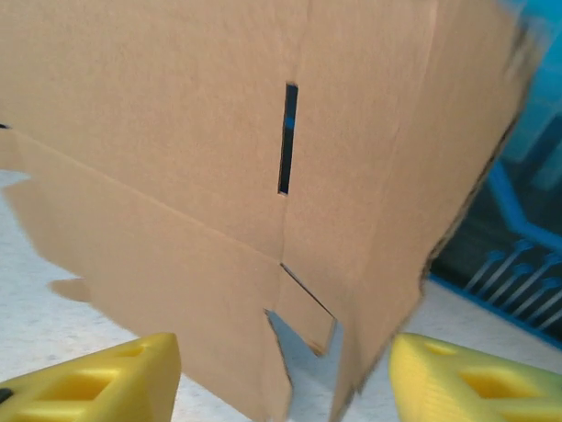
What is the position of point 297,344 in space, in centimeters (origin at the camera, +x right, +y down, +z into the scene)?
(2.3, 18.1, 48.5)

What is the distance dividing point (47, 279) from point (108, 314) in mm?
129

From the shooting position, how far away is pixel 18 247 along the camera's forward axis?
560 mm

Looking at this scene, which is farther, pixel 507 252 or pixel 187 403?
pixel 507 252

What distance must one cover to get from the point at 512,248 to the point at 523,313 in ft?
0.40

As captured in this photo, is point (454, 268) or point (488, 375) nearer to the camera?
point (488, 375)

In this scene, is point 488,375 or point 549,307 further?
point 549,307

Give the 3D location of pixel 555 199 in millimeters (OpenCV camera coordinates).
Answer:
(319, -13, 417)

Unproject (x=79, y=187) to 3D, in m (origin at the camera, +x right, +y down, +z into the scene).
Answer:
(-0.174, -0.021, 0.308)

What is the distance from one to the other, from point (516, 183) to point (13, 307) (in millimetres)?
682

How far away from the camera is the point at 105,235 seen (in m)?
0.34

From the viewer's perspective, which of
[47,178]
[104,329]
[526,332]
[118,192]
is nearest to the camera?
[118,192]

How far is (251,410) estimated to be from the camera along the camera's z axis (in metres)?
0.40

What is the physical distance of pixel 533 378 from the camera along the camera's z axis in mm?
65

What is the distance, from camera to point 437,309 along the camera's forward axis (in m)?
0.54

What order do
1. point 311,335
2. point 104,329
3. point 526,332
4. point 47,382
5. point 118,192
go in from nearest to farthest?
point 47,382 → point 311,335 → point 118,192 → point 104,329 → point 526,332

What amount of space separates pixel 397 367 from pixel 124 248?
0.986 ft

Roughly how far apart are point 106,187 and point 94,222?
68 millimetres

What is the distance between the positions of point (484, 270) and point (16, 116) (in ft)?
1.94

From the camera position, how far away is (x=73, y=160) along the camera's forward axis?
0.29 m

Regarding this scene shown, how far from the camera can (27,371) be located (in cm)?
43.6

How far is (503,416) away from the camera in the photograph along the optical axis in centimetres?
5.6

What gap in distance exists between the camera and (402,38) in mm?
119
